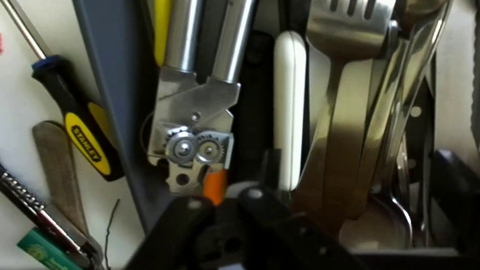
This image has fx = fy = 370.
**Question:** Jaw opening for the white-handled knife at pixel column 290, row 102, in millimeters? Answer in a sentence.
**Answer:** Width-wise, the white-handled knife at pixel column 290, row 102 comes in at 20 millimeters.

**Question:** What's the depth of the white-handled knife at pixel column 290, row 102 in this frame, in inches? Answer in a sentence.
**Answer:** The white-handled knife at pixel column 290, row 102 is at a depth of 9.1 inches.

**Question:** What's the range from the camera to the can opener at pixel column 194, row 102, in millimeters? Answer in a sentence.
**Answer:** Looking through the camera, the can opener at pixel column 194, row 102 is about 228 millimeters away.

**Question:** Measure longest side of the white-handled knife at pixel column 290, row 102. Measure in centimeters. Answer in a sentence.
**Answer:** Tip to tip, the white-handled knife at pixel column 290, row 102 measures about 10.9 centimeters.

